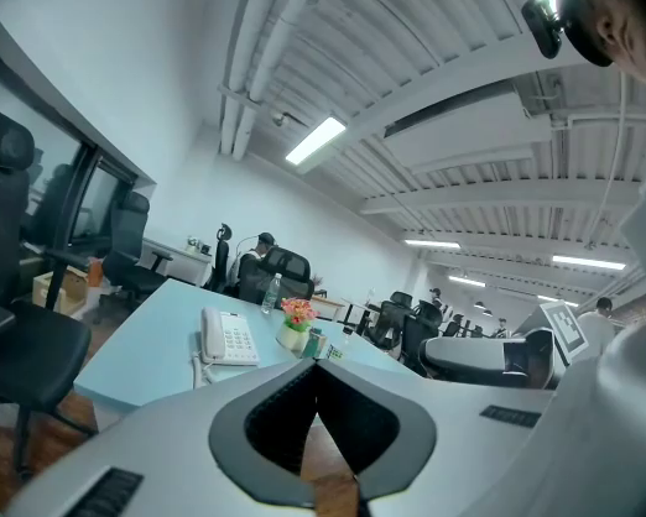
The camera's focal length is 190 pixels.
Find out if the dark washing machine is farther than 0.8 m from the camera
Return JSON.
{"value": null}

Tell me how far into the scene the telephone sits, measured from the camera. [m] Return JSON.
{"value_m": 0.5}

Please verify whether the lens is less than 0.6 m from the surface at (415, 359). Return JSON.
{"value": false}

